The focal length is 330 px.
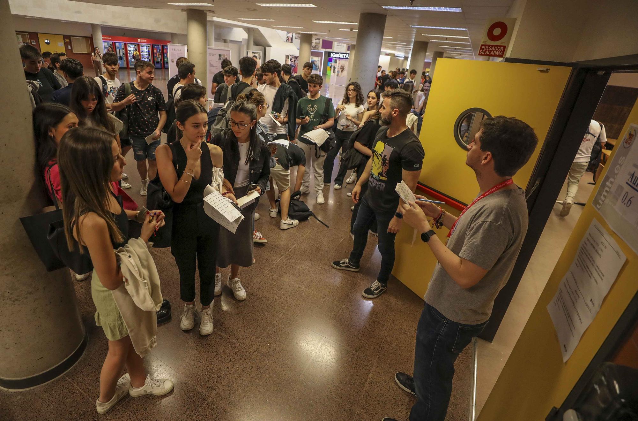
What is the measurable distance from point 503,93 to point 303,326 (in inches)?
96.5

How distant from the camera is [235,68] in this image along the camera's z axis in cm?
566

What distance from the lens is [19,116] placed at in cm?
178

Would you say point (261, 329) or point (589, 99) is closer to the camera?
point (589, 99)

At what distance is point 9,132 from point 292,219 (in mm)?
3275

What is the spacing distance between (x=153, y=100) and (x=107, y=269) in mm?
3524

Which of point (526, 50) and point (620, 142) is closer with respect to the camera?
point (620, 142)

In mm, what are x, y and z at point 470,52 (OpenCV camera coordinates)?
(8065, -8404, 17766)

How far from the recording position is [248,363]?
2.51 m

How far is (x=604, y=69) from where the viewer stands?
1893mm

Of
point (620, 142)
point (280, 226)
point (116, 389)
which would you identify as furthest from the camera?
point (280, 226)

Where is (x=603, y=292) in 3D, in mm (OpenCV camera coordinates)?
(878, 251, 1030)

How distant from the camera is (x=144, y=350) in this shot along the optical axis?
189 cm

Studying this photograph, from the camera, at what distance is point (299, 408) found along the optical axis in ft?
7.36

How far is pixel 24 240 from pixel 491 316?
3.35 meters

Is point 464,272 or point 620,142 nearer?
point 620,142

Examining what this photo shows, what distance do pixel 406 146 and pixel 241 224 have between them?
153 cm

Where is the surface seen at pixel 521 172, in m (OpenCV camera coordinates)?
(1.47, -0.28, 2.42)

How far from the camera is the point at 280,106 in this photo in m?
5.12

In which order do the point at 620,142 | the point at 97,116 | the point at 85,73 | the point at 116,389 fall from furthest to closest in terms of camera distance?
1. the point at 85,73
2. the point at 97,116
3. the point at 116,389
4. the point at 620,142

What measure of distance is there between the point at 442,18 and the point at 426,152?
6.09 meters

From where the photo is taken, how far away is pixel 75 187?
4.82 ft

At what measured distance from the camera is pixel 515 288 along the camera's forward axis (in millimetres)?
2676
